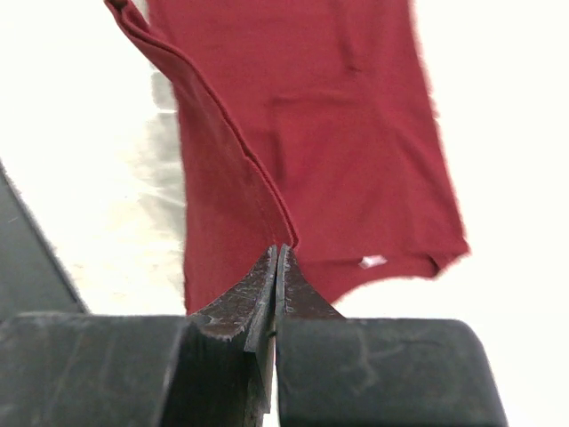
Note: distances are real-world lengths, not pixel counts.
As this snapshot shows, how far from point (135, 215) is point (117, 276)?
0.184 feet

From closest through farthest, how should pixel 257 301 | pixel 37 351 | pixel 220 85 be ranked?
1. pixel 37 351
2. pixel 257 301
3. pixel 220 85

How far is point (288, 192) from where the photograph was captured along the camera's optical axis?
35.9 centimetres

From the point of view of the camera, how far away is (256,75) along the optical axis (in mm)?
349

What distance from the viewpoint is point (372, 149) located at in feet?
1.30

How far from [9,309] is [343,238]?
1.012 feet

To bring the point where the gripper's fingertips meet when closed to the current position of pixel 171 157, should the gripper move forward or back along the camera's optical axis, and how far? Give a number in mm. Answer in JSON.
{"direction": "forward", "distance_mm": 177}

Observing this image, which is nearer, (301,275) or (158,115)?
(301,275)

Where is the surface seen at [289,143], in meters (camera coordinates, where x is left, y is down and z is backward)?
(0.002, -0.070, -0.360)

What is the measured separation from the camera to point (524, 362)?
50.0cm

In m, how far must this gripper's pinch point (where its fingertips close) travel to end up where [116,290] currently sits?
0.23

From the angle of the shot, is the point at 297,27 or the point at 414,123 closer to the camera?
the point at 297,27

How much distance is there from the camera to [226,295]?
9.2cm

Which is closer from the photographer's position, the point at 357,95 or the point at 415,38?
the point at 357,95

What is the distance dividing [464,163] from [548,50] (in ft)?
0.79

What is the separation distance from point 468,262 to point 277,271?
423 millimetres

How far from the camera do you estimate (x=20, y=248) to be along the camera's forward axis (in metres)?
0.28

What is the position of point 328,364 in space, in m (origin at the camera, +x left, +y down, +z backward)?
(-0.003, 0.014, -0.031)

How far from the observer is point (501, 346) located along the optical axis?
1.585 feet

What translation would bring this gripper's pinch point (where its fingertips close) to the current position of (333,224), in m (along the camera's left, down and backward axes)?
(-0.051, -0.004, -0.229)

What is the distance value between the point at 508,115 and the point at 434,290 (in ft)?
0.88

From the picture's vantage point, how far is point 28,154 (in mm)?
287

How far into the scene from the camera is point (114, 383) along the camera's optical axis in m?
0.03

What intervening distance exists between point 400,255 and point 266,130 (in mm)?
212

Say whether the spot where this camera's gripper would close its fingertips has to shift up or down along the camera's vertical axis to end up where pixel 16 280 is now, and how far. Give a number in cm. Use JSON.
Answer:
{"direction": "down", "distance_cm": 3.8}

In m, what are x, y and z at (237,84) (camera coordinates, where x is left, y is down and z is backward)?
(0.053, -0.126, -0.343)

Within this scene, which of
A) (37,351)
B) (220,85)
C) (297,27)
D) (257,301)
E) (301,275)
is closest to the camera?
(37,351)
